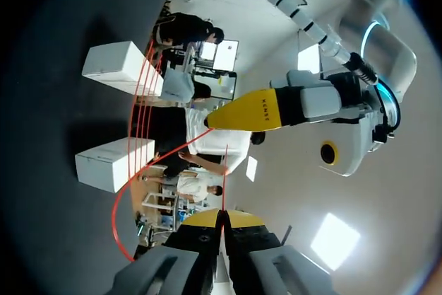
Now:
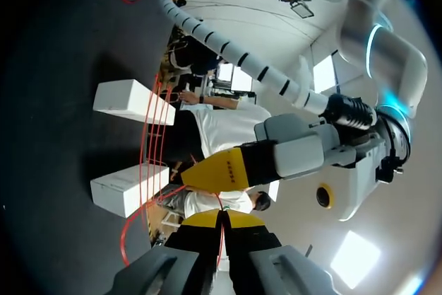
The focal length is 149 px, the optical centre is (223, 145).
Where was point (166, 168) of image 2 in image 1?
[152, 141]
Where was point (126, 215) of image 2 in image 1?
[115, 190]
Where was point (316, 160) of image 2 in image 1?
[335, 106]
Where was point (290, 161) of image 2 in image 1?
[315, 105]
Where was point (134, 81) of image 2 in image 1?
[131, 43]
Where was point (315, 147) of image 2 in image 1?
[333, 95]
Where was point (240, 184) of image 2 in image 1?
[273, 122]
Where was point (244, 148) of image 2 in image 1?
[278, 88]
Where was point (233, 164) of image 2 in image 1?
[268, 102]
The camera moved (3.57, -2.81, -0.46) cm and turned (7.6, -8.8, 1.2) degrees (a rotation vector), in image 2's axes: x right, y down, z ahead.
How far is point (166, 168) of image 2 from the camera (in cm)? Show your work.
Match in image 1: (152, 141)
Lens distortion: too large to triangulate
Depth by eye: about 48.8 cm
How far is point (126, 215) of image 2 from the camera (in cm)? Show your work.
Match in image 1: (115, 190)
Lens distortion: too large to triangulate
Depth by eye: about 23.7 cm
